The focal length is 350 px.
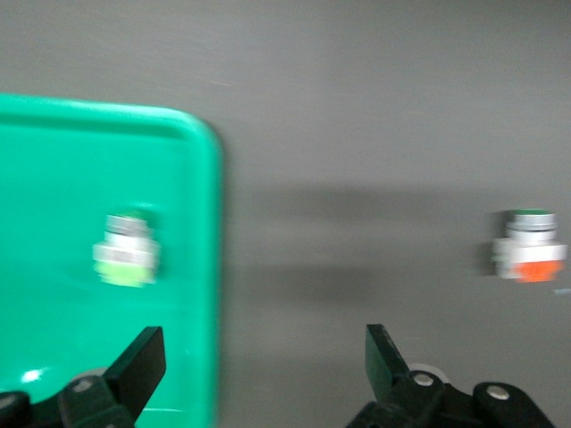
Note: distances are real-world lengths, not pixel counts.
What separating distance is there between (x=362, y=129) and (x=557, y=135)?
17.7cm

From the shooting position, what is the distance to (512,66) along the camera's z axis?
0.291 metres

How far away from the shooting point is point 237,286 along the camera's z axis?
0.333 metres

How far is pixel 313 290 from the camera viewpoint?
0.337 m

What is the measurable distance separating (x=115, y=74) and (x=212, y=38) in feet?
0.279

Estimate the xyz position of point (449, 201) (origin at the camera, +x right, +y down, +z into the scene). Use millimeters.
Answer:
(149, -16, 319)

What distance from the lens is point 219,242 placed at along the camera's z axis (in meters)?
0.321

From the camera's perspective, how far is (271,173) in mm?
306

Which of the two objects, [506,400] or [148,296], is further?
[148,296]

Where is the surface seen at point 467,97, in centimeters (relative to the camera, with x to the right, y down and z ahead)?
(15.5, -10.4, 29.6)

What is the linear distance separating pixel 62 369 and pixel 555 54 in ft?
1.775

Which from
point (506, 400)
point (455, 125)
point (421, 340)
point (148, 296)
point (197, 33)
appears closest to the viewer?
point (506, 400)

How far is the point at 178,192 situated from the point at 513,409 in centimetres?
27.6

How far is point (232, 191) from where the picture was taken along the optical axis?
1.014 ft

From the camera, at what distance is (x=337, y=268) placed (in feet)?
1.089

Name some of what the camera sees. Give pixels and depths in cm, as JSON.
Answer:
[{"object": "tray", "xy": [53, 179], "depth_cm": 30.0}]

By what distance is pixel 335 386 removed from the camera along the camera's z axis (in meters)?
0.366

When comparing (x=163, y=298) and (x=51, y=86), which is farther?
(x=163, y=298)
